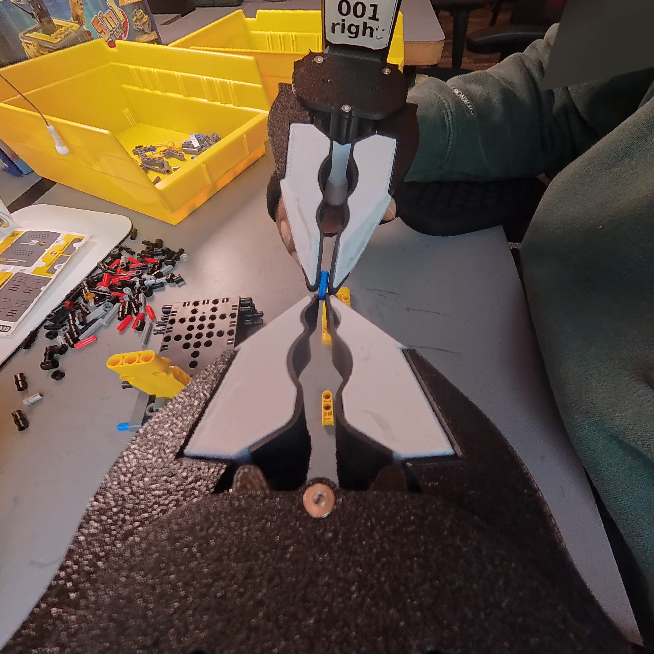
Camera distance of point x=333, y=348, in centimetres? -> 11.0 centimetres
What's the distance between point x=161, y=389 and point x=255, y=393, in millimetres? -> 111 millimetres
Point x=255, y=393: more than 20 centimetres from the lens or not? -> no
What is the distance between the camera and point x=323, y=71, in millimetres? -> 171 millimetres
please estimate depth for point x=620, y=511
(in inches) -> 5.8 inches
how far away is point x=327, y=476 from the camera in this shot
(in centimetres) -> 17.6 centimetres
